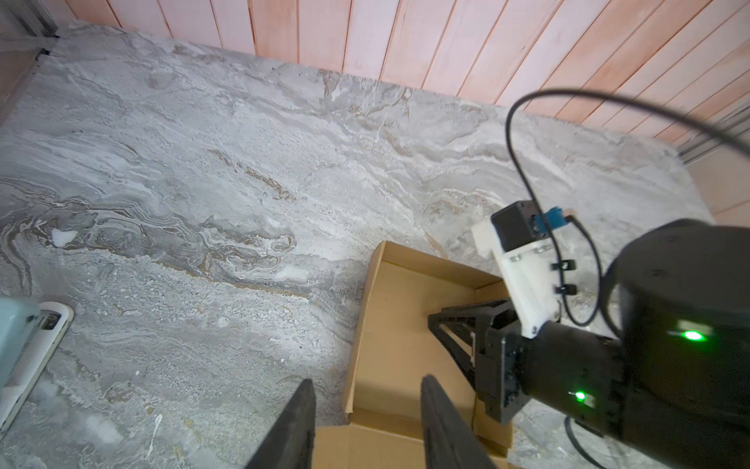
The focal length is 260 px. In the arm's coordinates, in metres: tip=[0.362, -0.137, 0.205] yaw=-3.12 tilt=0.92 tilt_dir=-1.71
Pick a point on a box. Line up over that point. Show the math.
Box: pixel (415, 284)
Where the gripper would land: (328, 377)
Gap right in the picture ≈ 0.099 m
Gap up in the picture ≈ 0.094 m
Picture right, in the arm's axes = (cos(yaw), sin(yaw)) = (cos(-3.12), sin(-3.12)) = (-1.000, -0.022)
Picture up, in the arm's axes = (-sin(yaw), cos(yaw)) = (0.022, -1.000)
Move = gap right × picture right + gap up × picture up = 0.099 × (-1.000, -0.022) + 0.094 × (0.022, -1.000) = (-0.097, -0.096) m
Goal = tip + move = (0.362, -0.137) + (-0.097, -0.096) = (0.265, -0.233) m
Distance to move = √((-0.097)² + (-0.096)²) = 0.136 m
Lined up to begin with (within 0.02 m)? 0.136 ≥ 0.02, so no
